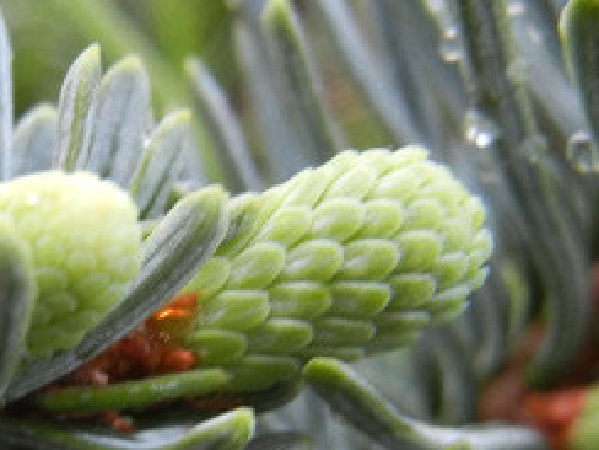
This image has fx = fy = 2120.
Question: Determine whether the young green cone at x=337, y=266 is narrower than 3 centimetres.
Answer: Yes

